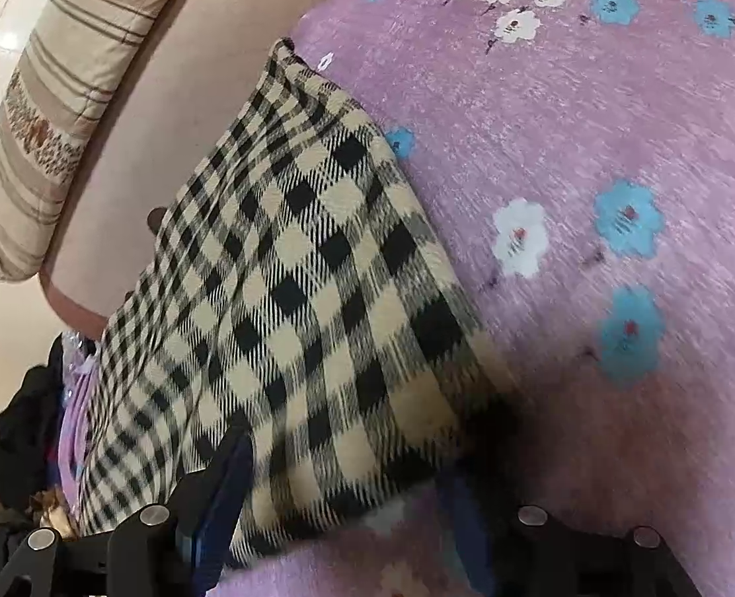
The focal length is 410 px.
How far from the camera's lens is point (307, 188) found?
16.3 cm

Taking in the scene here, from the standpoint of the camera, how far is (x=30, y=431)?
632 mm

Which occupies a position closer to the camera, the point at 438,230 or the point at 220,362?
the point at 438,230

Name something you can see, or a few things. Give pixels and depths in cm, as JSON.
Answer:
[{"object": "striped pillow", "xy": [84, 61], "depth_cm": 34.0}]

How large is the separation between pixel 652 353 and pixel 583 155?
0.06 metres

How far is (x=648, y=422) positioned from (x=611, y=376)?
15mm

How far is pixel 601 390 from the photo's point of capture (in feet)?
0.29

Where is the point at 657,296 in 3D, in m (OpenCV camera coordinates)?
(0.072, -0.002, 0.082)

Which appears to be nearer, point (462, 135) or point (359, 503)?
point (359, 503)

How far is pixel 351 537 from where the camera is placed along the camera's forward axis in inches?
4.95

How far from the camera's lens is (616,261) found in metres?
0.09

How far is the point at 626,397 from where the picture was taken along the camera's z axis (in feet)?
0.27

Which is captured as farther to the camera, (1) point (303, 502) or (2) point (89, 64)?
(2) point (89, 64)

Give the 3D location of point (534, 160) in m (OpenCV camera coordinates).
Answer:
(0.056, -0.047, 0.123)

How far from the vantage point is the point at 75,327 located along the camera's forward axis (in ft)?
1.87

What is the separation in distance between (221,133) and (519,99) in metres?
0.40

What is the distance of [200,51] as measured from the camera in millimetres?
380

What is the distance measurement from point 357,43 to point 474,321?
24.0cm
